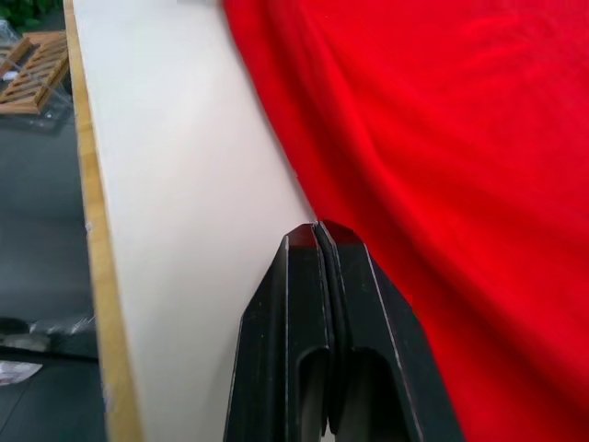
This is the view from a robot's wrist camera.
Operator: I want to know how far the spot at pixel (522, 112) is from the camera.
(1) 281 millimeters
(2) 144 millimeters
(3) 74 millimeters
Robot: 2
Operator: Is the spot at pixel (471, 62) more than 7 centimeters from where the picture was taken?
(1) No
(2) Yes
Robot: 2
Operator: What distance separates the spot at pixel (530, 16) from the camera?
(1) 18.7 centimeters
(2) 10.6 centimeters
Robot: 1
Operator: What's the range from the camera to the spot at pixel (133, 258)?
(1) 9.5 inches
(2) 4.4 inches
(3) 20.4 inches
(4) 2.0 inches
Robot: 2
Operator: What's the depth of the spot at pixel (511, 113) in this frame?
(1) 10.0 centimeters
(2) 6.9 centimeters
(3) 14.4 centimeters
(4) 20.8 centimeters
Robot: 3
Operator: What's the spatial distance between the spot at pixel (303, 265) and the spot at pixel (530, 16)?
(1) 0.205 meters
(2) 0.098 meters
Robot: 1
